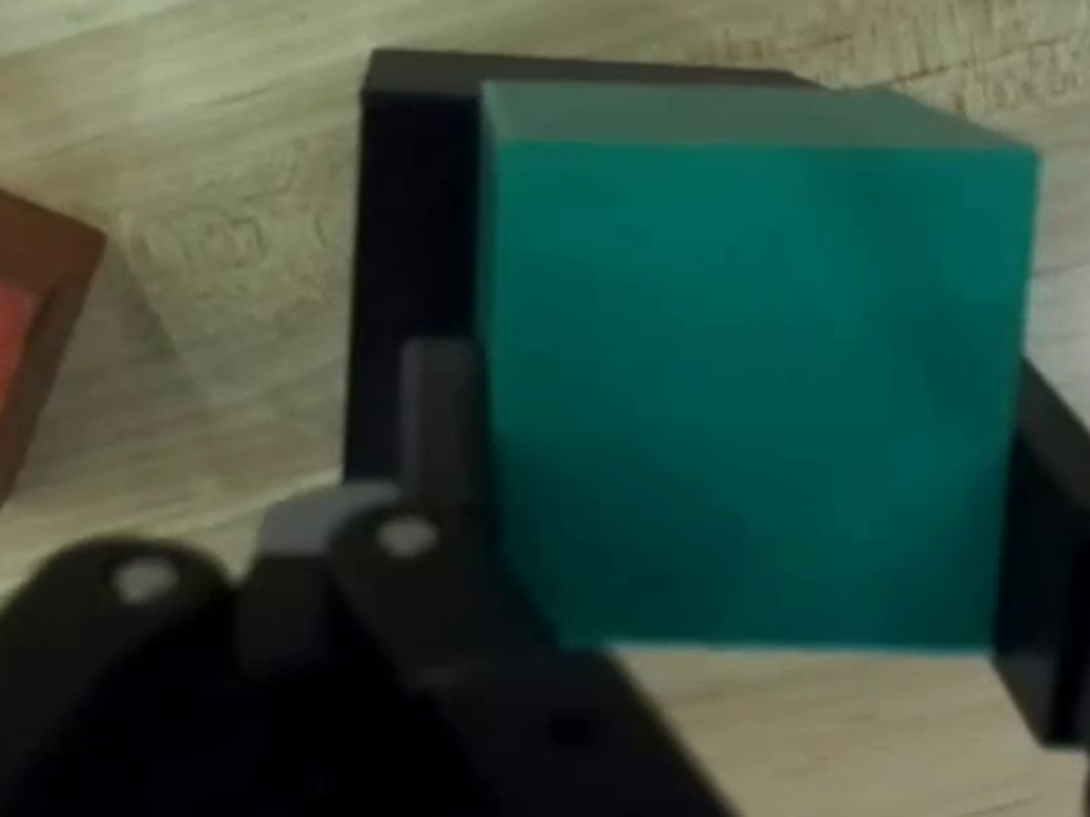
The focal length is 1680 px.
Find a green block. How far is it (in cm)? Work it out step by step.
Location: (752, 236)
Edge pixels: (488, 360), (1017, 373)
Size in pixels = √((1017 − 488)² + (373 − 360)²) = 529 px
Actual size ≈ 4.5 cm
Depth = focal length × actual size ÷ size in pixels = 1680 × 4.5 ÷ 529 = 14.3 cm
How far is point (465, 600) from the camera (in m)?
0.115
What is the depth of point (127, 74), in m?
0.270
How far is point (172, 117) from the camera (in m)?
0.271
